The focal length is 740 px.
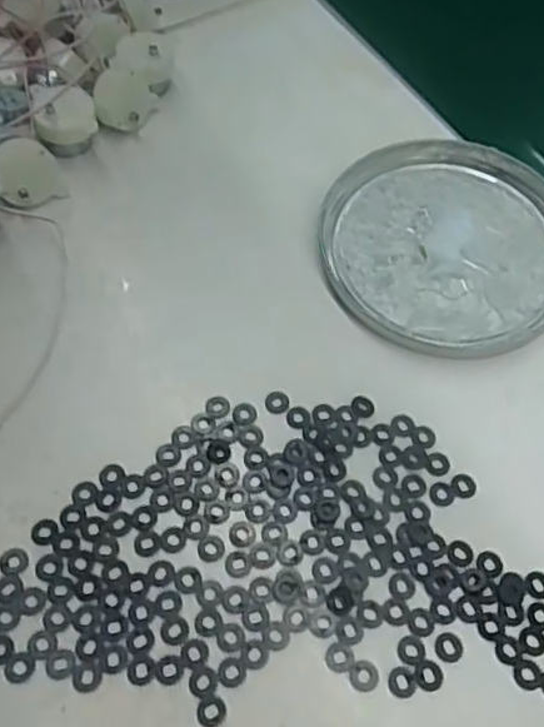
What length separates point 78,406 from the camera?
1.098ft

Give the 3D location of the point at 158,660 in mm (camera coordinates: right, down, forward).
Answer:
(-42, 110, 280)

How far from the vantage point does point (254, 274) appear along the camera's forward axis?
0.38m

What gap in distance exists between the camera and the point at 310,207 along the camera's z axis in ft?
1.26

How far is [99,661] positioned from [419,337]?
0.20 m

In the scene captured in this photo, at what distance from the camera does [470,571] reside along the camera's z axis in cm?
29.6

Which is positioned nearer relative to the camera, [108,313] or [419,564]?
[419,564]

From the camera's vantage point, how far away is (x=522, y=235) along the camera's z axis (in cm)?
38.1

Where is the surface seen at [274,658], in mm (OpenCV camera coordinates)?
(1, 110, 281)

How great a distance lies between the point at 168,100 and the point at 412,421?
0.780 ft

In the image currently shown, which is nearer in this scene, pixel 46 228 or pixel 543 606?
pixel 543 606

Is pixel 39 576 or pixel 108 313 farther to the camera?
pixel 108 313

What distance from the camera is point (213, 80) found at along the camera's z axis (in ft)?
1.43

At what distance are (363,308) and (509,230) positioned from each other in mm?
97

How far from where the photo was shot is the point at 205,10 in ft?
1.56

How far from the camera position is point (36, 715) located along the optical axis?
0.27 m

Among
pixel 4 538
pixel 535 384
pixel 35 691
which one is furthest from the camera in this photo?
pixel 535 384

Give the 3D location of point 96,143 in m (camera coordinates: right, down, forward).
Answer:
(-0.096, -0.121, 0.403)

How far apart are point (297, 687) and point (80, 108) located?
292mm

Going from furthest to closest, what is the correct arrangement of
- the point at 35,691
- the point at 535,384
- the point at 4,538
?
1. the point at 535,384
2. the point at 4,538
3. the point at 35,691

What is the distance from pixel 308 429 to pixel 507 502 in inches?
3.53

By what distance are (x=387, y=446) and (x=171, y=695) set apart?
130mm

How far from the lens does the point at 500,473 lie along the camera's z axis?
31.7 centimetres
